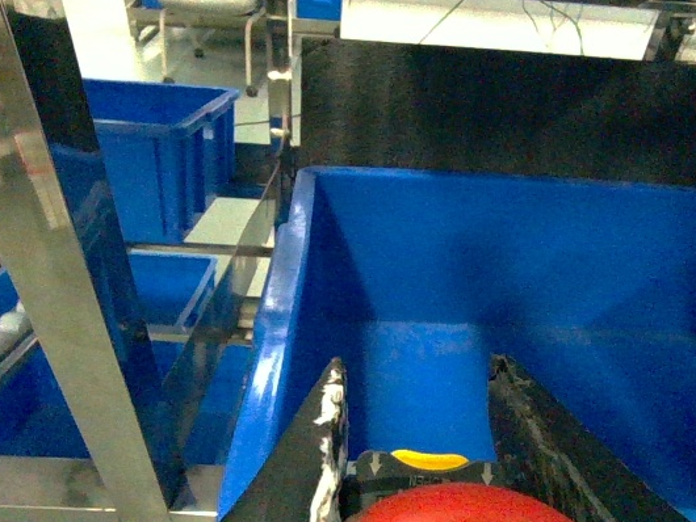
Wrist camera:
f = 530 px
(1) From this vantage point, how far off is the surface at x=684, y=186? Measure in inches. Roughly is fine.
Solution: About 19 inches from the camera.
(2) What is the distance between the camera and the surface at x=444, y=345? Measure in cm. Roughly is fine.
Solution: I'd say 52 centimeters.
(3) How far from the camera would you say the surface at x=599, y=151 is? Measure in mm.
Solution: Estimated at 472 millimeters.
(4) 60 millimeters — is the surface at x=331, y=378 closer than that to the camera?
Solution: no
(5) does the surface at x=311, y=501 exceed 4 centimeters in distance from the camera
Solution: yes
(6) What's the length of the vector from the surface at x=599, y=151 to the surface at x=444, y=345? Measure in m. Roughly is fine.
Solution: I get 0.23 meters.
